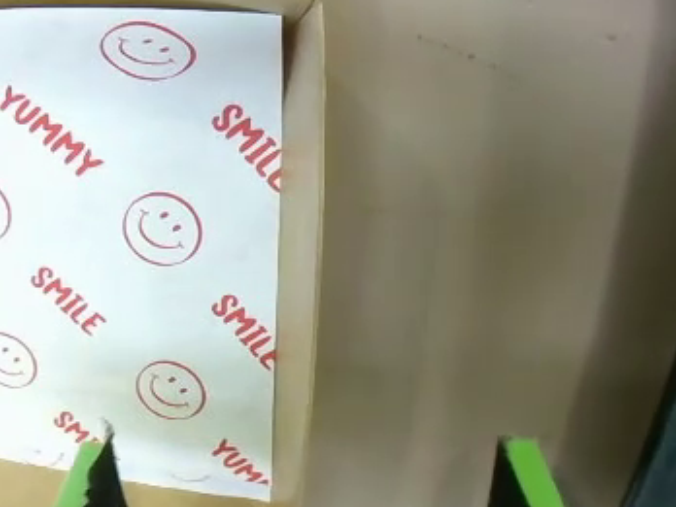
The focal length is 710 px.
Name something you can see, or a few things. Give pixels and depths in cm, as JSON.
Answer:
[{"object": "liner", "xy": [20, 230], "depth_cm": 15.0}]

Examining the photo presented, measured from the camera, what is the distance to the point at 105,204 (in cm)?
14.6

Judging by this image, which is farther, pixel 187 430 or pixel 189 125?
pixel 187 430

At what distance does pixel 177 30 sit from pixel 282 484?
0.115m

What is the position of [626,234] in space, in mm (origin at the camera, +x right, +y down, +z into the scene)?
(62, -4, 144)

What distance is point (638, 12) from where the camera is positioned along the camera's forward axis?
125 mm

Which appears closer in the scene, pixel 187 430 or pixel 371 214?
pixel 371 214

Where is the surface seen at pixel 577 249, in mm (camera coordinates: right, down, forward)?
(52, -1, 146)

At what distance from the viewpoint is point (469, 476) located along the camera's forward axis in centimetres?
17.3

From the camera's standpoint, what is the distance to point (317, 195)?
0.144 m

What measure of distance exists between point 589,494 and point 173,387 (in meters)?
0.112

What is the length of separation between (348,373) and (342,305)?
0.018m

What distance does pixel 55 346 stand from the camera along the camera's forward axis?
16.3cm

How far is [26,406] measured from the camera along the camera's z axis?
0.172 m

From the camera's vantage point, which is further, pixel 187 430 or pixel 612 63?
pixel 187 430

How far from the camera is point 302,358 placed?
16.0cm

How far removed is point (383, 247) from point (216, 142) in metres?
0.041

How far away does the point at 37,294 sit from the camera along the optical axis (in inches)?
6.19
